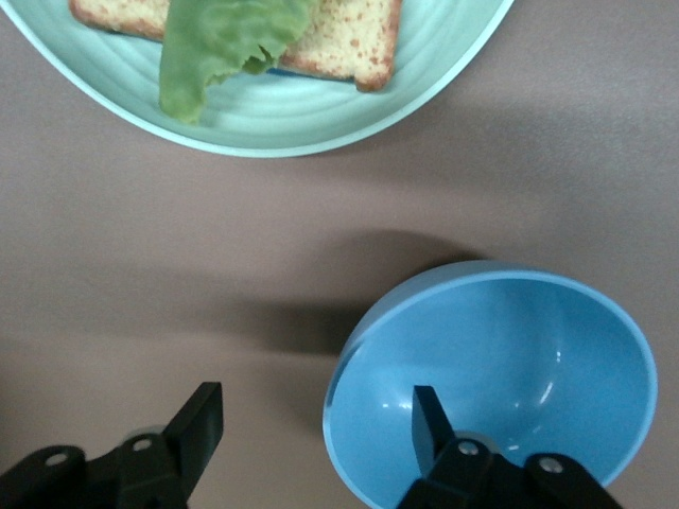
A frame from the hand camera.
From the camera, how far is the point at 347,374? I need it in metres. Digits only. 0.19
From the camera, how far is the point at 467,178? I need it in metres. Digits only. 0.19
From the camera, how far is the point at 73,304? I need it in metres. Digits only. 0.21
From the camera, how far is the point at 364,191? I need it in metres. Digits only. 0.19
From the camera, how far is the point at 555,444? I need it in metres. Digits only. 0.20
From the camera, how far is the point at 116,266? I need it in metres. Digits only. 0.20
